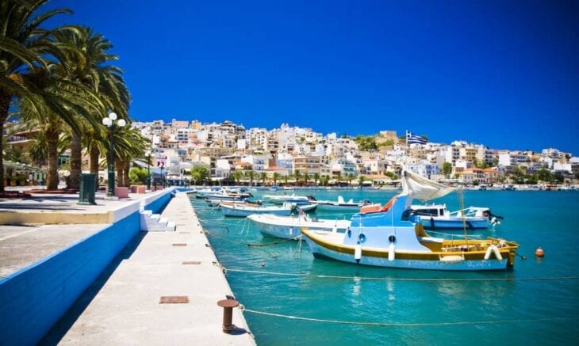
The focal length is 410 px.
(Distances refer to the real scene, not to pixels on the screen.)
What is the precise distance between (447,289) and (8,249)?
1349cm

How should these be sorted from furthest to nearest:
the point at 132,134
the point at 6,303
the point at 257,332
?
the point at 132,134
the point at 257,332
the point at 6,303

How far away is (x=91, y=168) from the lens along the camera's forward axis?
33.0 metres

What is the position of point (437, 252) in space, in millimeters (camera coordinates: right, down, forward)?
(6072, 3256, 16891)

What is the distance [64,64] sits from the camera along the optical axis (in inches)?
671

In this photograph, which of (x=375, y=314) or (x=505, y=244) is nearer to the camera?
(x=375, y=314)

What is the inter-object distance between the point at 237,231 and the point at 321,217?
16.8m

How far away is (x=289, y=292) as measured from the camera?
1351 cm

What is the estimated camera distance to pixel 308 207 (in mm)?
49625

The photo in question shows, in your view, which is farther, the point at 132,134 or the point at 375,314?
the point at 132,134

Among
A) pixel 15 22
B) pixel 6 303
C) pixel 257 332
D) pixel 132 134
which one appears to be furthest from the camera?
pixel 132 134

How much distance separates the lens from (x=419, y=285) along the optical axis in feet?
50.2

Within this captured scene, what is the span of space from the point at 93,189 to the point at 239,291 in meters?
6.95

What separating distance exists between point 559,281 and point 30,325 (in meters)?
19.0

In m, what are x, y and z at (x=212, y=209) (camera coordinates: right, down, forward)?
(-9.00, 4.29, 48.38)

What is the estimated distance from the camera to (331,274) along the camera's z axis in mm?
16625

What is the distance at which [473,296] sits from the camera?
14172 millimetres

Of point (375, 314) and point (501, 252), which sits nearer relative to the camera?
point (375, 314)

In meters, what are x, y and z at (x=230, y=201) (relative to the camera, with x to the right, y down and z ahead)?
(-7.77, 3.76, 54.12)

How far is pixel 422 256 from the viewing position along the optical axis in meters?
16.6

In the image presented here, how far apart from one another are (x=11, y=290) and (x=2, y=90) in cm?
1665

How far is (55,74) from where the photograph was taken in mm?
23922

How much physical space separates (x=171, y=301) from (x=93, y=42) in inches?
917
